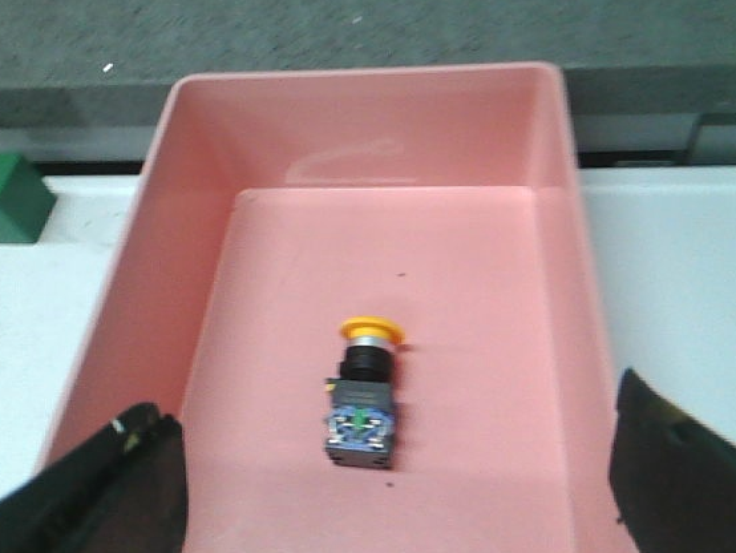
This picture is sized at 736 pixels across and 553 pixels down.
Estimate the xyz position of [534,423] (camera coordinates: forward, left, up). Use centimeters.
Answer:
(36.1, -9.2, -8.1)

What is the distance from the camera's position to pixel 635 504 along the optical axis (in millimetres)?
105

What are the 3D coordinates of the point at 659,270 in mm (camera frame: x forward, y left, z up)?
(412, -184, 4)

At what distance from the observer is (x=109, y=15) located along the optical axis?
0.481m

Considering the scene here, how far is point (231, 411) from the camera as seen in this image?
38.6 cm

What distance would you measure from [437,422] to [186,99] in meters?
0.251

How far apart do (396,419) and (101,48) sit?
0.324 metres

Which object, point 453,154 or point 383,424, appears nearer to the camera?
point 383,424

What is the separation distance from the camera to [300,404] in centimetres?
38.4

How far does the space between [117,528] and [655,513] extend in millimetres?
78

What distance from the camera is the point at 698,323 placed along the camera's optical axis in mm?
388

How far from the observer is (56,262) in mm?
471

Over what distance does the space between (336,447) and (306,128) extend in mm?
209

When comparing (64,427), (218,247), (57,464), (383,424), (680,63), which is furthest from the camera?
(218,247)

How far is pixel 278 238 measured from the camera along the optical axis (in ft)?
1.498

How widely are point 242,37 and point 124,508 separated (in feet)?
1.337

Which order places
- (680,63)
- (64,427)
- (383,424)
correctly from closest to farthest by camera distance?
(64,427) → (383,424) → (680,63)

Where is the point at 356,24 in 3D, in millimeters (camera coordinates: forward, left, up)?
(447, 8, 172)

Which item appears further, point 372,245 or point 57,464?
point 372,245

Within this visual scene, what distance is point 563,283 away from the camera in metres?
0.351

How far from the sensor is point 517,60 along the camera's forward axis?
0.404 meters

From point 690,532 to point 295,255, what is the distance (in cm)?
37.2

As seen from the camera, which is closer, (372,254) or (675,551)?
(675,551)
